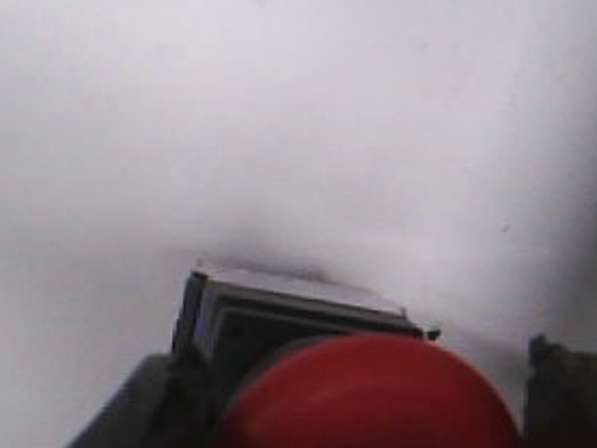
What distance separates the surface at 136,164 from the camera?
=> Approximately 202 millimetres.
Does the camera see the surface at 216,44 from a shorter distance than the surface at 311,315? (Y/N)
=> N.
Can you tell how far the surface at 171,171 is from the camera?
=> Approximately 203 millimetres.
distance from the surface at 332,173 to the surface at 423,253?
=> Approximately 25 millimetres.
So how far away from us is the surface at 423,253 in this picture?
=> Approximately 212 millimetres.
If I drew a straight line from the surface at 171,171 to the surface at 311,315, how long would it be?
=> Approximately 53 millimetres.
